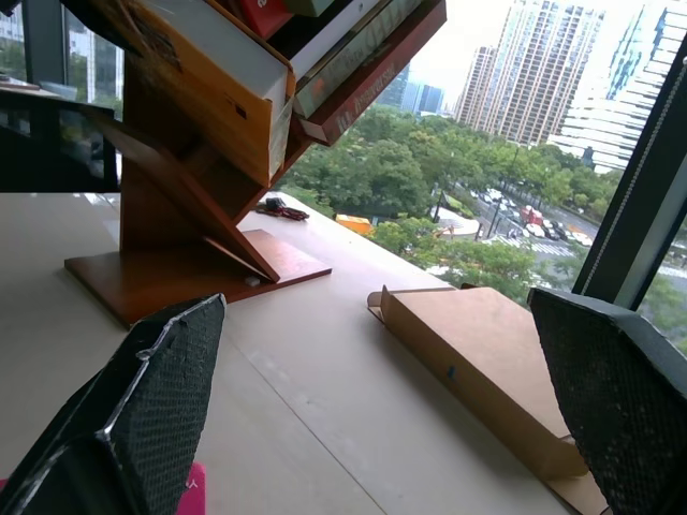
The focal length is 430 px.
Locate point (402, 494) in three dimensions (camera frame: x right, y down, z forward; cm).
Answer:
(4.2, 15.3, 27.2)

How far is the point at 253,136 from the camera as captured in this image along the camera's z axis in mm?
293

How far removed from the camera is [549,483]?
0.307 meters

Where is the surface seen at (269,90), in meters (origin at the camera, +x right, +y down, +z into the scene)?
(-0.036, -0.090, 0.229)

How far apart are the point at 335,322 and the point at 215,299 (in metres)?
0.377

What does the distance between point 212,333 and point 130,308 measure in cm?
34.2

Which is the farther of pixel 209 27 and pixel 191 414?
pixel 209 27

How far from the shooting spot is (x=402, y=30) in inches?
15.67

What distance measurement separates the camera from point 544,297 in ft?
0.310

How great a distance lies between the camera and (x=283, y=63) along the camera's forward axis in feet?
0.763

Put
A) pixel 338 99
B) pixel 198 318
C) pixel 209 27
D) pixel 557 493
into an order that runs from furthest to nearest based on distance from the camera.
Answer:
pixel 338 99, pixel 557 493, pixel 209 27, pixel 198 318

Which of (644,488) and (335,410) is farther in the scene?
(335,410)

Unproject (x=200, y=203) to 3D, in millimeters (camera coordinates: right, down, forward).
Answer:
(-129, -51, 403)

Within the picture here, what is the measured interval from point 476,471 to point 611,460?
274mm

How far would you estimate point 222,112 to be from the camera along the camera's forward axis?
0.299 metres

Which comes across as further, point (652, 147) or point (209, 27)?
point (652, 147)

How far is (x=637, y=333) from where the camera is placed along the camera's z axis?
0.228ft

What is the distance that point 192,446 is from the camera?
79mm

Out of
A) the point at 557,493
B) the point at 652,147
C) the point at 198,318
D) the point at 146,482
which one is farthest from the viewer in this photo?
the point at 652,147

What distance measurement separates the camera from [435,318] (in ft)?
1.419

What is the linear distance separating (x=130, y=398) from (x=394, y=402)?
32.8 centimetres

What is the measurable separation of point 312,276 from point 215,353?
0.465 m

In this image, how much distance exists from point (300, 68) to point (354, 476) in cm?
31.2
